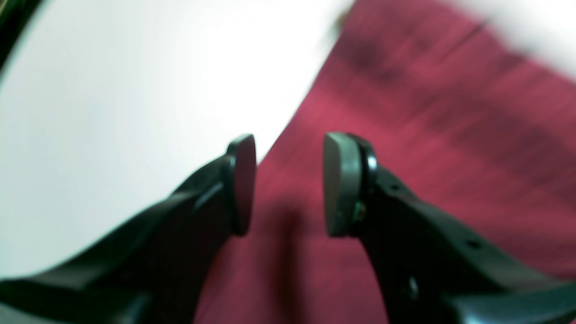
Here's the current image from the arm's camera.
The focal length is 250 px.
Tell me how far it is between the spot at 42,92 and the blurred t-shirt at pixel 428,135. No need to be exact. 0.30 meters
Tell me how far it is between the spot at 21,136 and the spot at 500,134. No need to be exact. 0.36 meters
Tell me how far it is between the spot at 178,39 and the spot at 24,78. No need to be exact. 0.13 meters
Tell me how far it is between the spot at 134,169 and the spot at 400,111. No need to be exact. 0.20 meters
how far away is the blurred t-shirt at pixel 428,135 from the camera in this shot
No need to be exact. 0.18 meters
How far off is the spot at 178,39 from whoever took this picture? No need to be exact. 0.19 meters
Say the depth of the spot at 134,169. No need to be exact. 0.17 meters
